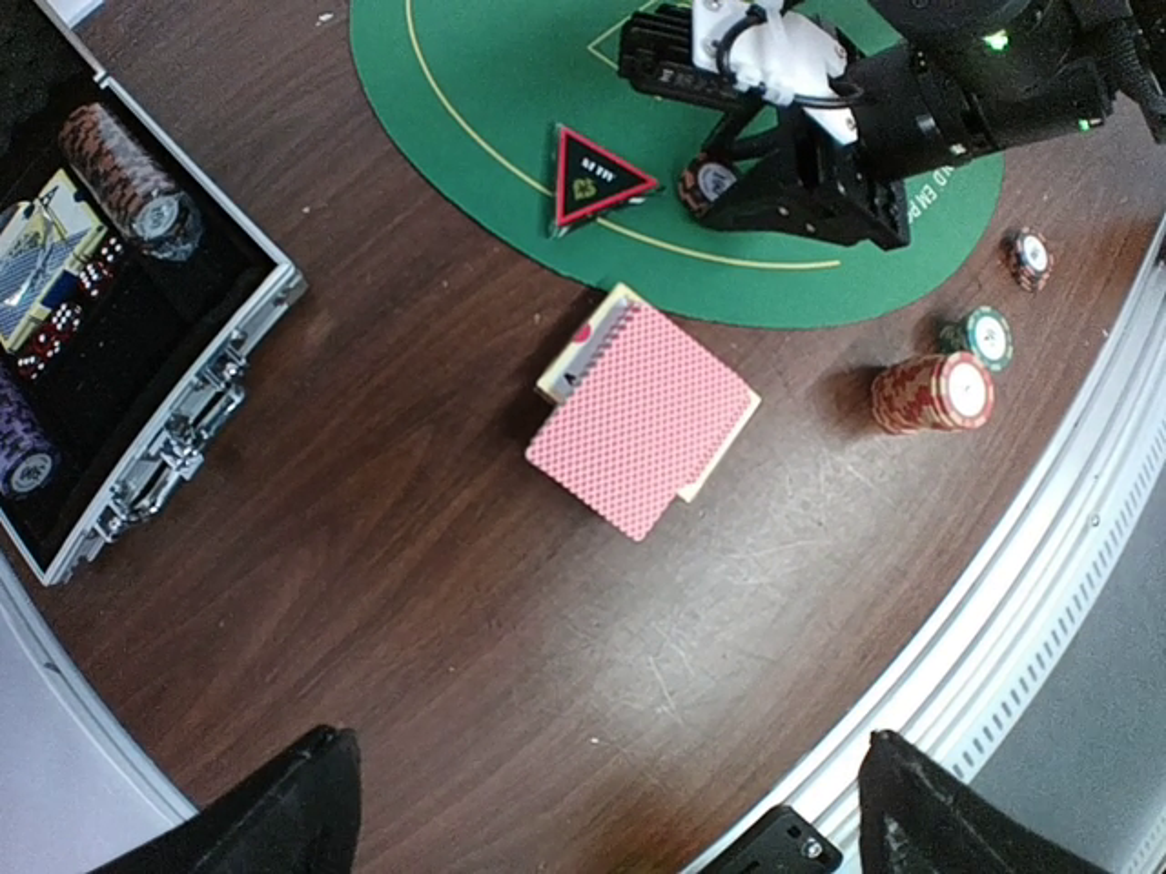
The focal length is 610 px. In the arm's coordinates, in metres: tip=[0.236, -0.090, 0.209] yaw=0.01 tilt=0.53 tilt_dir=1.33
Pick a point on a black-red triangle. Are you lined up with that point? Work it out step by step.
Black-red triangle: pixel (596, 181)
Going straight down, the gripper lands at: (544, 597)
Error right in the image ≈ 0.021 m
Error up in the image ≈ 0.211 m
Image right, in the arm's axes = (cos(yaw), sin(yaw)) = (cos(0.01), sin(0.01)) = (1.000, 0.010)
Image up, in the arm's axes = (-sin(yaw), cos(yaw)) = (-0.010, 1.000)
Move = error right · image right + error up · image up = 0.021 · (1.000, 0.010) + 0.211 · (-0.010, 1.000) = (0.019, 0.211) m
New position = tip + move = (0.236, -0.090) + (0.019, 0.211) = (0.255, 0.121) m
Distance to move = √(0.019² + 0.211²) = 0.212 m
Lined up (within 0.02 m)? 0.212 ≥ 0.02, so no
